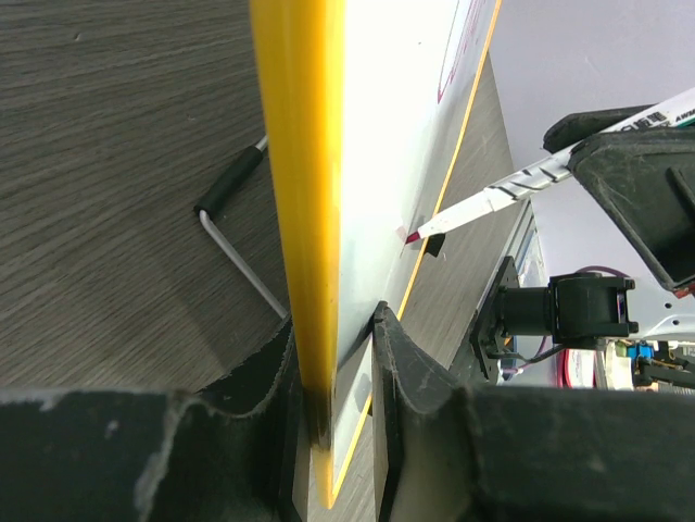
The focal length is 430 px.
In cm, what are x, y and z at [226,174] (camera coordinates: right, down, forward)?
(-6.3, -4.6, 21.9)

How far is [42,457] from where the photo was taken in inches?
1.21

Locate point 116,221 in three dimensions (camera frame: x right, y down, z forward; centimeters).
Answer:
(-9.6, -1.7, 17.5)

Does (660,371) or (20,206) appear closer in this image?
(20,206)

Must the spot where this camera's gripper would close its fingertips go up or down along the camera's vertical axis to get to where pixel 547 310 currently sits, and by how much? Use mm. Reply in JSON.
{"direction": "down", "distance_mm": 38}

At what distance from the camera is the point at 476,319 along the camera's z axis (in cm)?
50.3

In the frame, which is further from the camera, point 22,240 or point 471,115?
point 471,115

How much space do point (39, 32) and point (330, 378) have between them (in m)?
0.169

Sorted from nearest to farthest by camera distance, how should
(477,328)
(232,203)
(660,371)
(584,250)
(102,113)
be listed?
(102,113) → (232,203) → (477,328) → (584,250) → (660,371)

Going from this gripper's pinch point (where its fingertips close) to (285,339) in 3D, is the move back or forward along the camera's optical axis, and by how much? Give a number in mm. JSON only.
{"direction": "back", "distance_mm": 42}

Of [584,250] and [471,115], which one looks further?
[584,250]

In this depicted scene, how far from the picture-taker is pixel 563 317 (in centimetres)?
48.9

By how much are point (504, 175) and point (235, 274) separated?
1.818 feet

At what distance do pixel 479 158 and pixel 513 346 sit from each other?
0.255m

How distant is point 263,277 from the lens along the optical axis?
0.238 meters

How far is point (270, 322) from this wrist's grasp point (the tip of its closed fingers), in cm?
10.1

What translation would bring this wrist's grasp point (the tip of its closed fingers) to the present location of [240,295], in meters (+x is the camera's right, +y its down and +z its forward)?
(-0.053, -0.001, 0.075)

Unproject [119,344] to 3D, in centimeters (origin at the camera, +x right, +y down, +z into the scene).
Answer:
(-9.3, 3.3, 17.2)

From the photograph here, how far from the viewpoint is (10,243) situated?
145mm

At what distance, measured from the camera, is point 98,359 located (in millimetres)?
165

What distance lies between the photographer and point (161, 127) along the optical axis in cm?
19.4

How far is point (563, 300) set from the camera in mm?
492

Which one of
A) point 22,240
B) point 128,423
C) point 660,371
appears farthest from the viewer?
point 660,371

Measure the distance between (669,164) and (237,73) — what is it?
20.6 centimetres

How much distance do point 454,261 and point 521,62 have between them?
1.316 ft

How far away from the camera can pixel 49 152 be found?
15.6 centimetres
